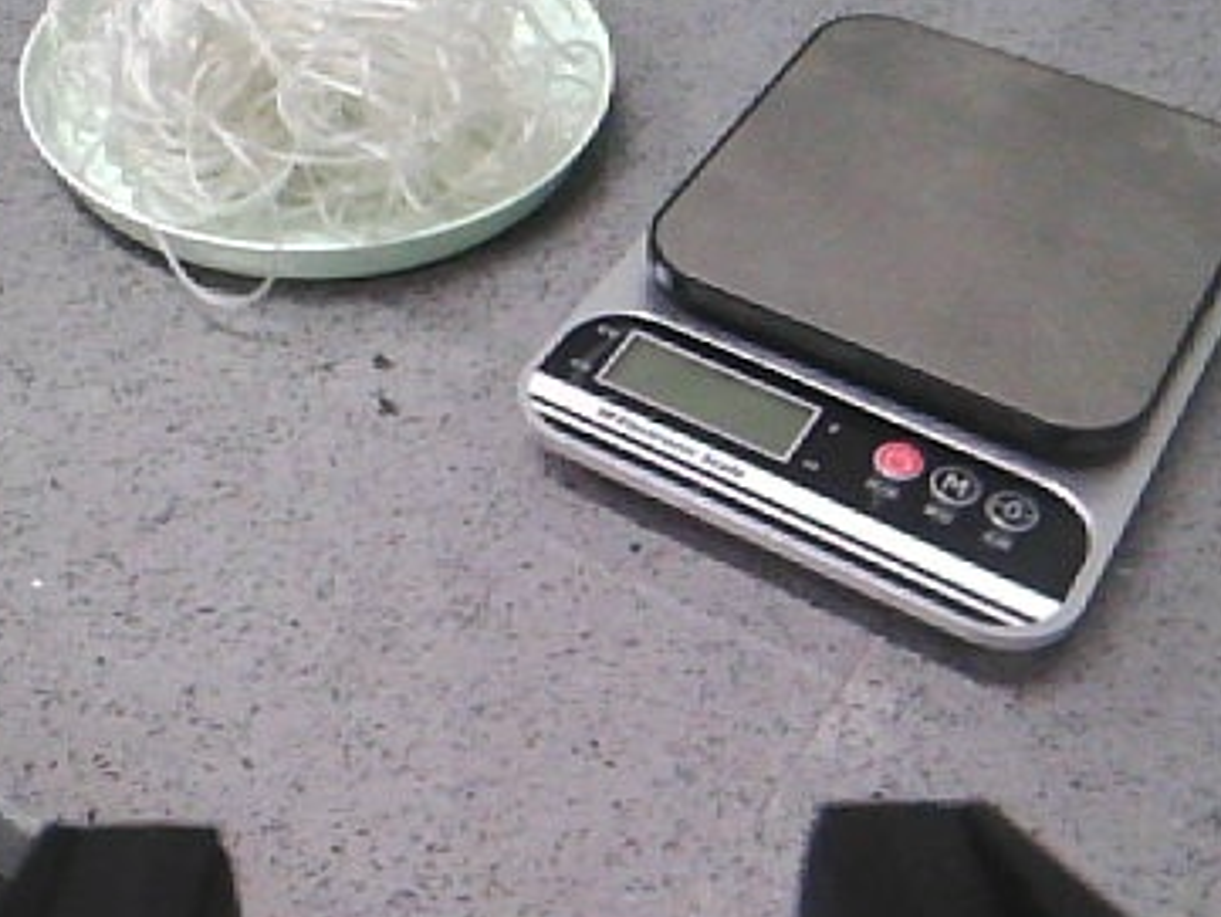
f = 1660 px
<question>In the frame, is the plate seen at x=427, y=241 to the right or to the left of the scale seen at x=908, y=336? Format: JSON</question>
<answer>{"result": "left"}</answer>
<question>Is the measured width of the scale seen at x=908, y=336 above 20 centimetres? Format: JSON</question>
<answer>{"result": false}</answer>
<question>Moving the plate seen at x=427, y=241 toward the red button: is that a move to the left or to the right in this view? Format: JSON</question>
<answer>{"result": "right"}</answer>
<question>To reach the plate seen at x=427, y=241, which vertical direction in the picture must the red button travel? Format: JSON</question>
<answer>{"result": "up"}</answer>
